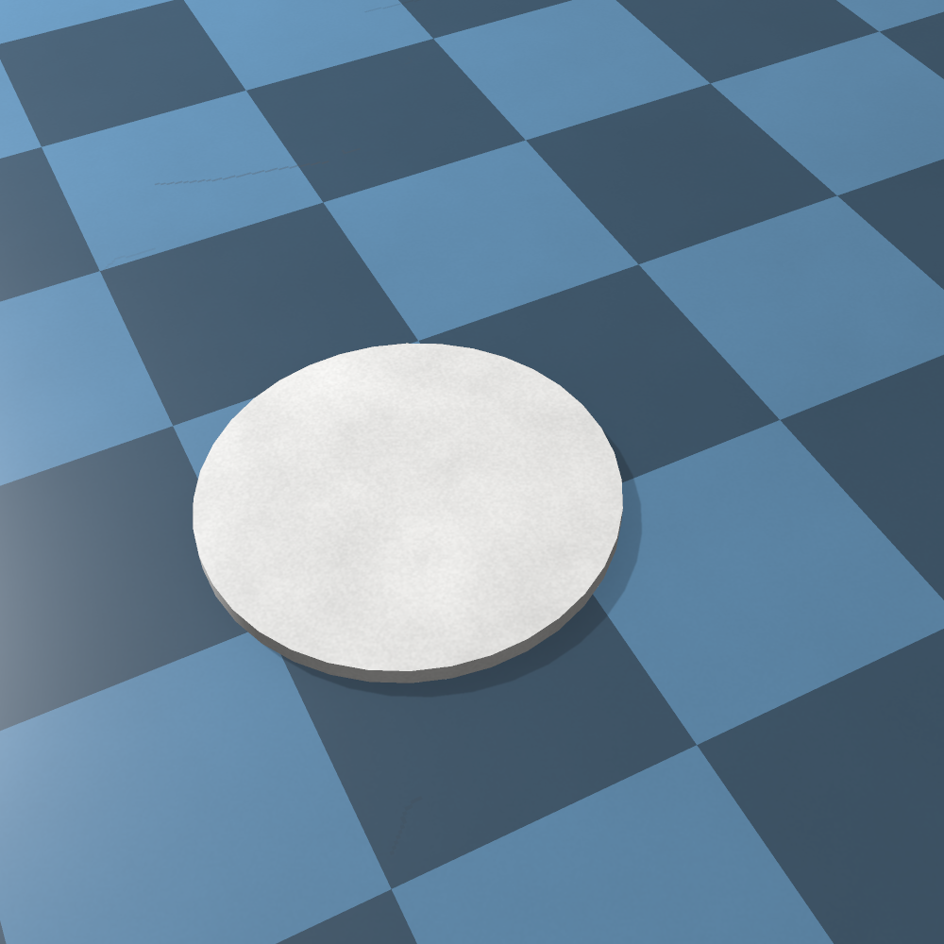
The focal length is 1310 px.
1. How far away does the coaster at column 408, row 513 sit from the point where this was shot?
26.4 centimetres
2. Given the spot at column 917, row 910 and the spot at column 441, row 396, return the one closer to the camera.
The spot at column 917, row 910
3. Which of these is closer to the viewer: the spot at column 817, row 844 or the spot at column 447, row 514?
The spot at column 817, row 844
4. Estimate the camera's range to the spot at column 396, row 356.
29.4 centimetres
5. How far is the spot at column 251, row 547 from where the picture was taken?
25.9 centimetres
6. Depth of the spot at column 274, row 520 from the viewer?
26.3 centimetres
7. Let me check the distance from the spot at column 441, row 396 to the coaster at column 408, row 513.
3.4 centimetres
